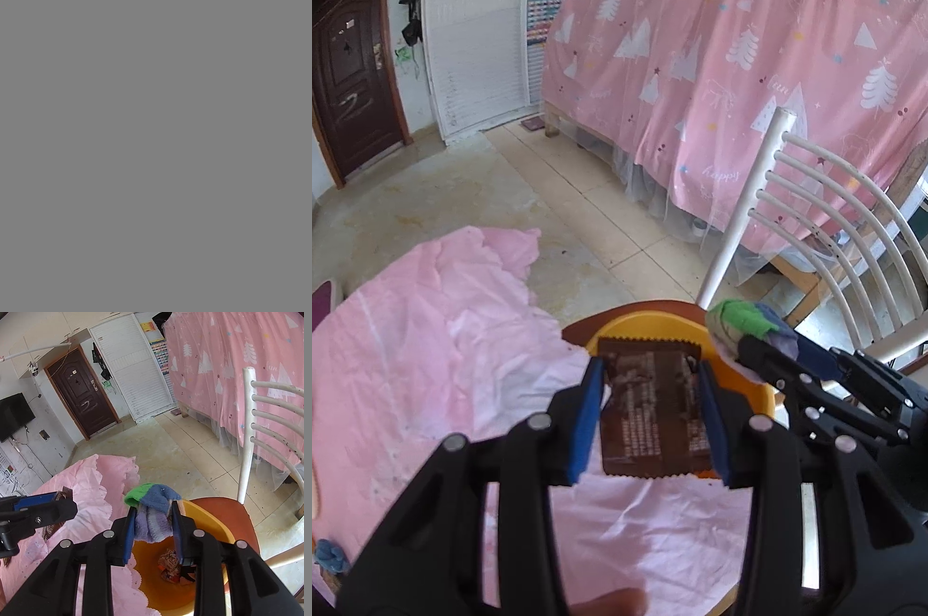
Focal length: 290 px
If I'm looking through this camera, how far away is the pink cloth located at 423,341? 18.0 centimeters
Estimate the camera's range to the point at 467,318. 20.1 centimeters
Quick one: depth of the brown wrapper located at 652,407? 10.6 centimeters
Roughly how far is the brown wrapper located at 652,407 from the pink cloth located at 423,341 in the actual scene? 17.6 centimeters
